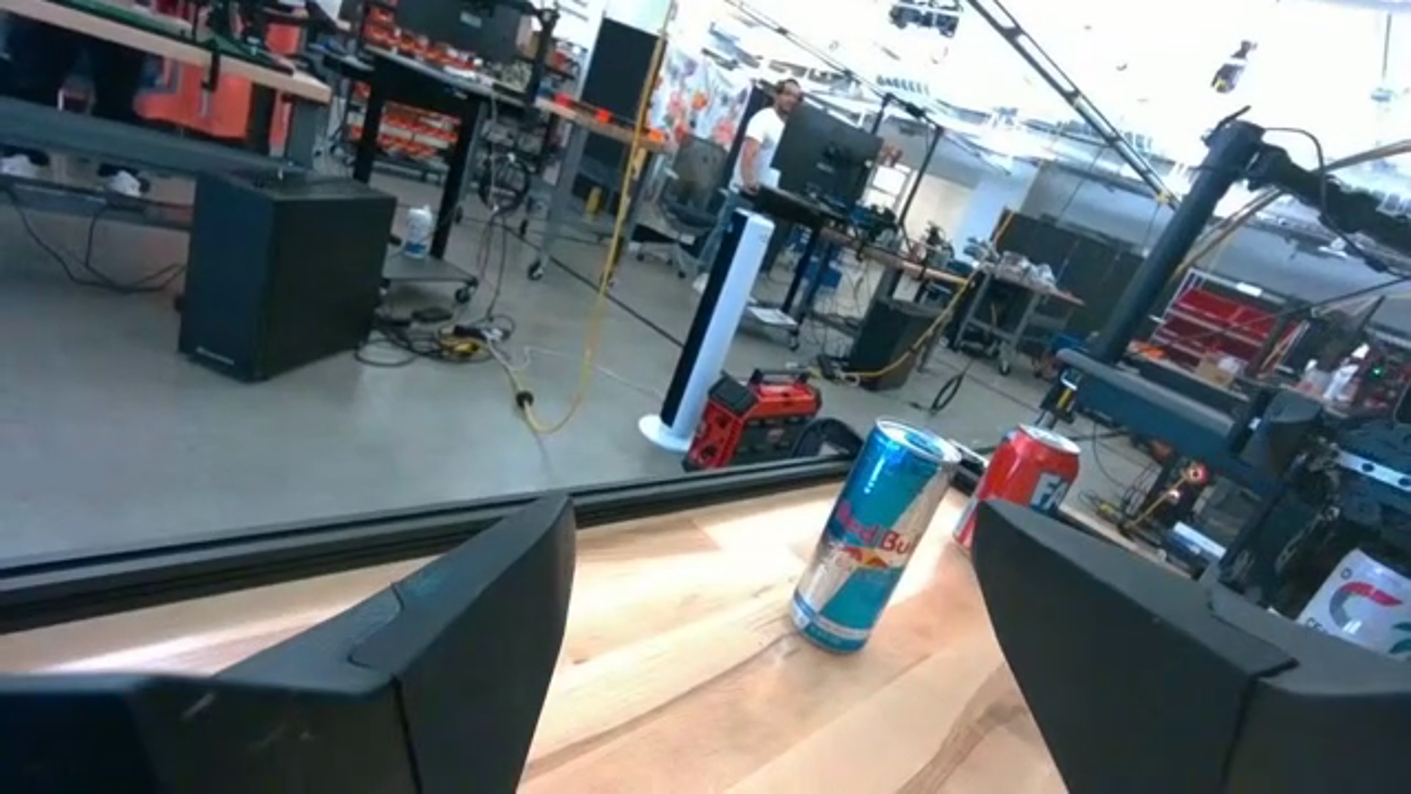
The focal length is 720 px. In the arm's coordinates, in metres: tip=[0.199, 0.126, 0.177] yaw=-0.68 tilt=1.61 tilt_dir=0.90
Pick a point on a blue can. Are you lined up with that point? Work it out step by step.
Blue can: pixel (871, 537)
Going straight down, the gripper lands: below the image
Gap right in the image ≈ 0.121 m
Gap up in the image ≈ 0.253 m
Image right, in the arm's axes = (cos(yaw), sin(yaw)) = (cos(-0.68), sin(-0.68)) = (0.778, -0.629)
Image up, in the arm's axes = (-sin(yaw), cos(yaw)) = (0.629, 0.778)
Move = gap right × image right + gap up × image up = 0.121 × (0.778, -0.629) + 0.253 × (0.629, 0.778) = (0.253, 0.121) m
Target = tip + move = (0.199, 0.126) + (0.253, 0.121) = (0.452, 0.247) m
Distance to move = √(0.253² + 0.121²) = 0.280 m
Lined up (within 0.02 m)? 0.280 ≥ 0.02, so no
